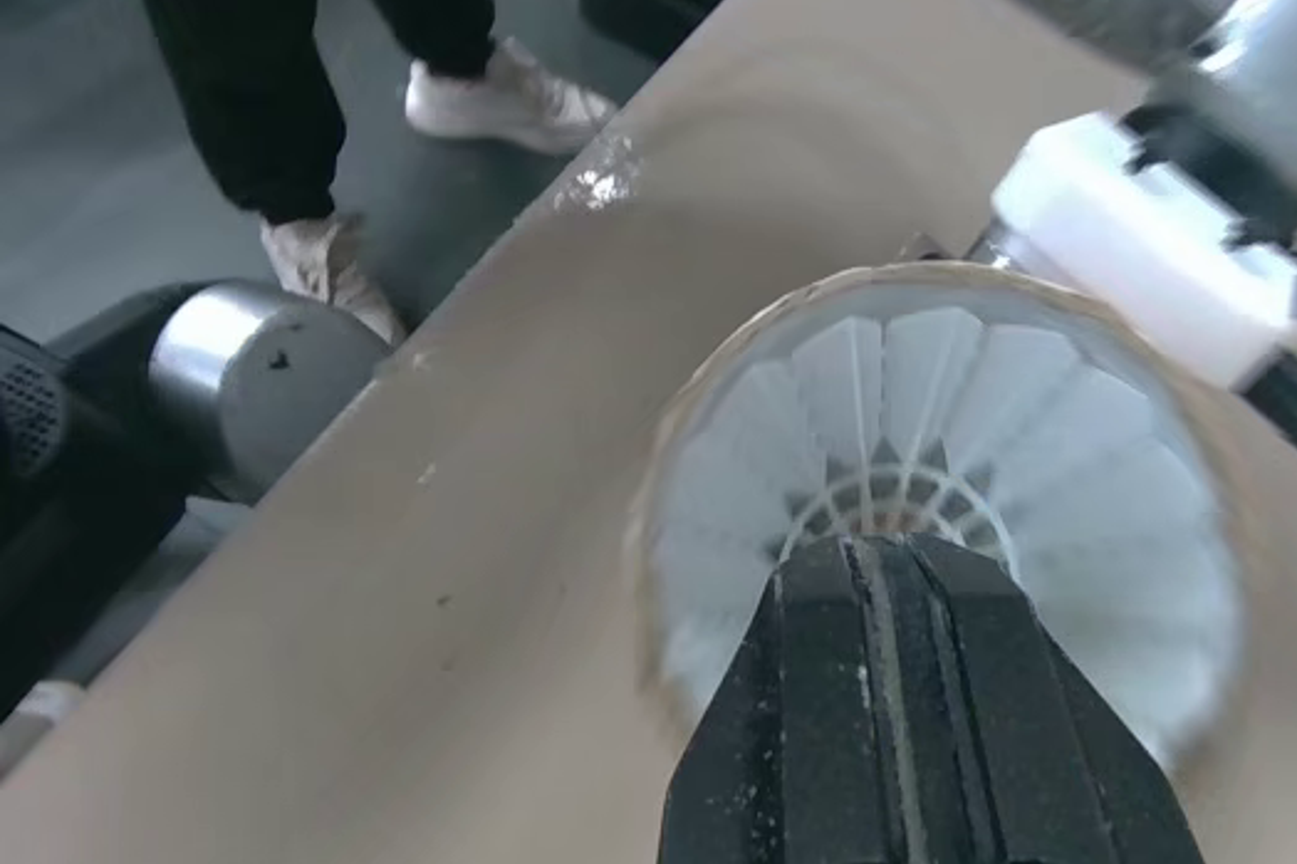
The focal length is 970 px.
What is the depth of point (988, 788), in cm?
6.1
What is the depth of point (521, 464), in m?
0.240
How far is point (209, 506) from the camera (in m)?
0.396
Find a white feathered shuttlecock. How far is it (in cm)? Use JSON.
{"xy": [966, 404], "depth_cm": 13.3}
